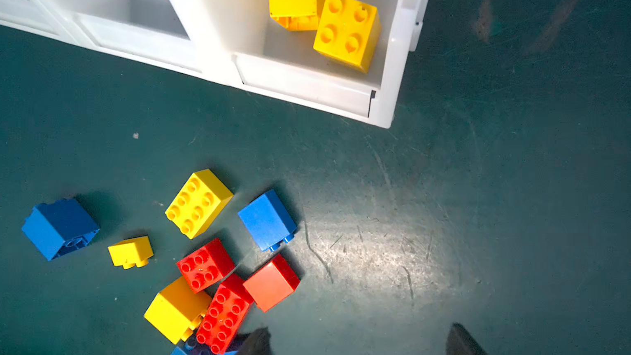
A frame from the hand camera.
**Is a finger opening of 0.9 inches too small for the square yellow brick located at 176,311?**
yes

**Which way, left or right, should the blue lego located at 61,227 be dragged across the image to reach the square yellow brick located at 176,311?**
right

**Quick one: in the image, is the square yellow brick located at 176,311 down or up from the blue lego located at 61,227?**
down

